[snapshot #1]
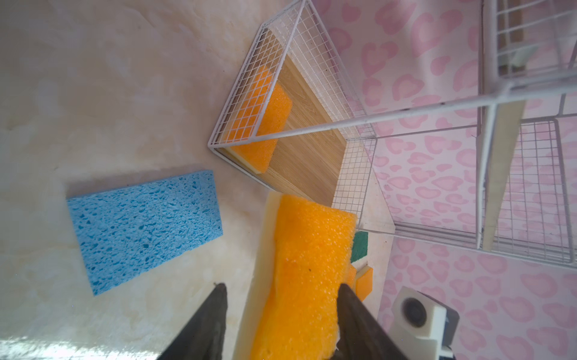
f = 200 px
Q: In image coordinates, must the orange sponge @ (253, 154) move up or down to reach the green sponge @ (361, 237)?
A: down
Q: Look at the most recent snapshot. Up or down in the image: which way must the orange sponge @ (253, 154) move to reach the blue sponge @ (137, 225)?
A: down
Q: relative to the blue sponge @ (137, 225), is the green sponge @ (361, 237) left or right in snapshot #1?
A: right
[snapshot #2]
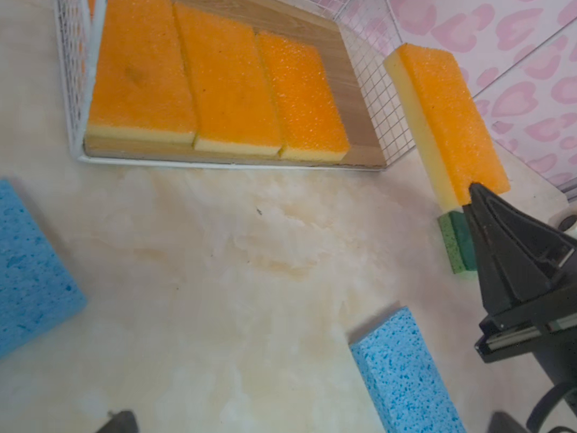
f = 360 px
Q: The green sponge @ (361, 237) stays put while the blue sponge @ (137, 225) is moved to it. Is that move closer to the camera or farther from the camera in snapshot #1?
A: farther
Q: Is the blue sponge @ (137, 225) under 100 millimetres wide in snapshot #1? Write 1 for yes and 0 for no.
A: 1
